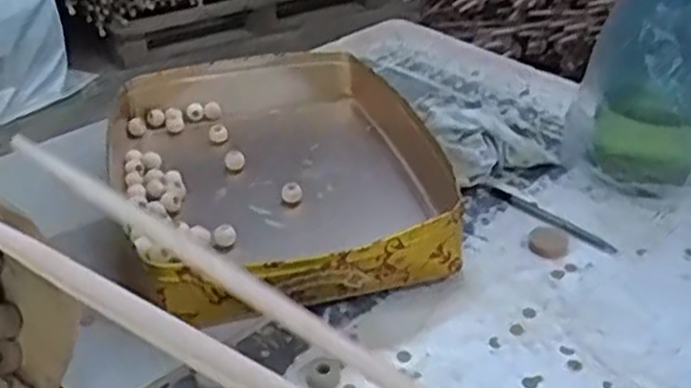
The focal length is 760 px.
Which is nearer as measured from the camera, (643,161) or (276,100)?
(643,161)

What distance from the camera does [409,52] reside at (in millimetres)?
1046

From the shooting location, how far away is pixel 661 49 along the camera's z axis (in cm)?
65.8

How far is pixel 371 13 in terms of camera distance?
8.987 feet

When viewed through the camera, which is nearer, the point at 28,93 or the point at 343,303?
the point at 343,303

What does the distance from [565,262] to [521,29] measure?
837mm

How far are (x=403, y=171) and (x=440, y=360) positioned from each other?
0.241 meters

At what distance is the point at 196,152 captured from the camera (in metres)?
0.802

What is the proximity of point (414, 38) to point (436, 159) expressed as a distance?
1.416 feet

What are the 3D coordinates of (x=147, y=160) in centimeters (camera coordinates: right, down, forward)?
(-20.0, -3.4, 76.4)

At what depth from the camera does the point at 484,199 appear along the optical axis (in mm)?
752

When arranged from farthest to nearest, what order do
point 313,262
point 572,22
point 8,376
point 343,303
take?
point 572,22
point 343,303
point 313,262
point 8,376

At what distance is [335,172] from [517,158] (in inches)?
7.48

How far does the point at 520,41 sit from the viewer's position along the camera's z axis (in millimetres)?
1421

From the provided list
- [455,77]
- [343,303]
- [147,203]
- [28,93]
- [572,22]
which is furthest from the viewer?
[28,93]

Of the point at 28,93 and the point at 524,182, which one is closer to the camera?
the point at 524,182

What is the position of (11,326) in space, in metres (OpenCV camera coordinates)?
(-0.232, 0.092, 0.524)

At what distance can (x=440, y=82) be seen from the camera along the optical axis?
3.188 feet

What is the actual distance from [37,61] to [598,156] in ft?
5.995

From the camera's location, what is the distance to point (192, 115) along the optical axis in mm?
847

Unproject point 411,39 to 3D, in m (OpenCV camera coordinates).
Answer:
(0.095, -0.221, 1.082)

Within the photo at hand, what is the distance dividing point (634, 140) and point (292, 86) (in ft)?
1.259

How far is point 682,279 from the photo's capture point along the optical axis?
2.143ft
